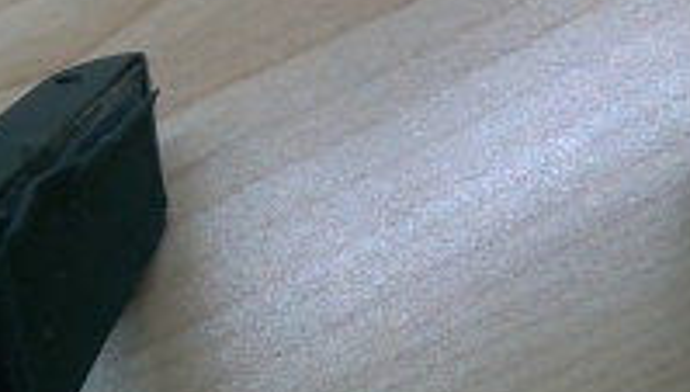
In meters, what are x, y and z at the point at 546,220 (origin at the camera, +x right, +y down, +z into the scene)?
(0.028, 0.003, 0.102)

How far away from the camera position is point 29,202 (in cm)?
6.8

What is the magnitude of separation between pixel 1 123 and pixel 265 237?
0.123 ft

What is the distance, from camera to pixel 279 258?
0.336 ft

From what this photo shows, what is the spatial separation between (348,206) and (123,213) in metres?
0.031

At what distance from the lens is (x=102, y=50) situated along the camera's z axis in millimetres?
114

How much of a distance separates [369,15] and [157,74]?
0.033 metres

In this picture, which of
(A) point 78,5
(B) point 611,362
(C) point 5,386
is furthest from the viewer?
(A) point 78,5

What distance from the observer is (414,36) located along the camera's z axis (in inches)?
4.39

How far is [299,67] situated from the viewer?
0.364 feet

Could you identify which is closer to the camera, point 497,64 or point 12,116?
point 12,116

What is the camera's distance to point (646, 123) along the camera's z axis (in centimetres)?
10.5

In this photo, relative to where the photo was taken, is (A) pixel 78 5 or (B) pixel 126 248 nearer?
(B) pixel 126 248

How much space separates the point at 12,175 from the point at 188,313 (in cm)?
3.8

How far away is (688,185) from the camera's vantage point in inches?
4.01

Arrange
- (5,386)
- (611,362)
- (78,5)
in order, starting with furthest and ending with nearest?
(78,5) > (611,362) > (5,386)

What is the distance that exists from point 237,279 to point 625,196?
0.177 feet

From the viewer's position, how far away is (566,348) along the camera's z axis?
0.097m

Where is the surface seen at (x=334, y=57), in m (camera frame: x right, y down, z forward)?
(-0.001, -0.021, 0.111)

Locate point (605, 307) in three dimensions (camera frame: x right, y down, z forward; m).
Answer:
(0.034, 0.014, 0.098)

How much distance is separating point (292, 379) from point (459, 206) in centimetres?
3.1

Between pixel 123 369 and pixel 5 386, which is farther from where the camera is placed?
pixel 123 369

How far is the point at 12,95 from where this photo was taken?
0.112 meters
